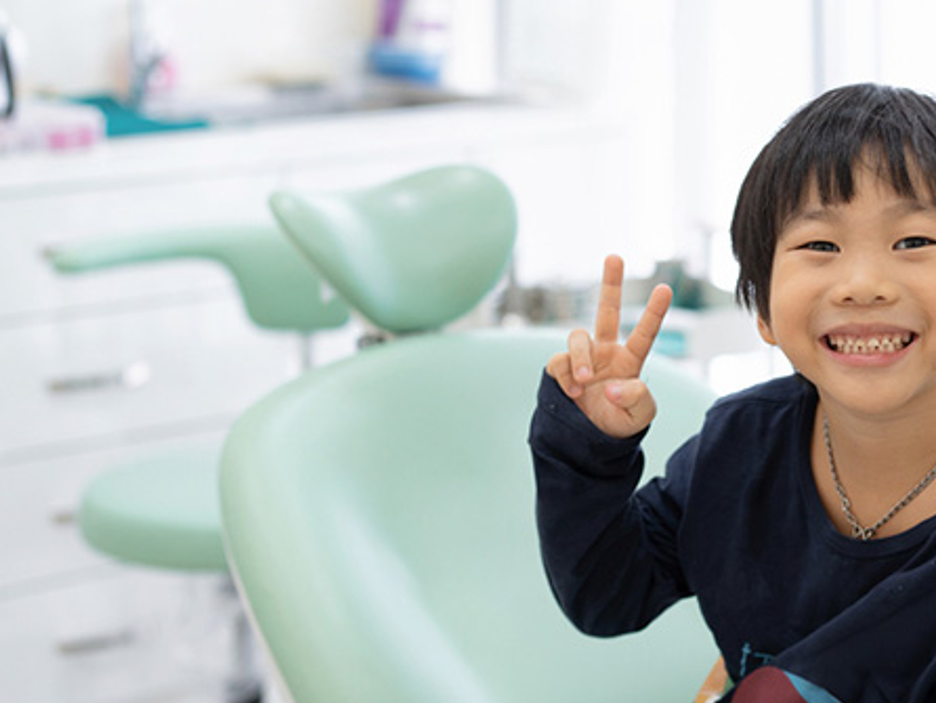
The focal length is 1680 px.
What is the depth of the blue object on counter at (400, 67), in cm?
350.5
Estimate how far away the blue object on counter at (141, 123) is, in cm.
288.7
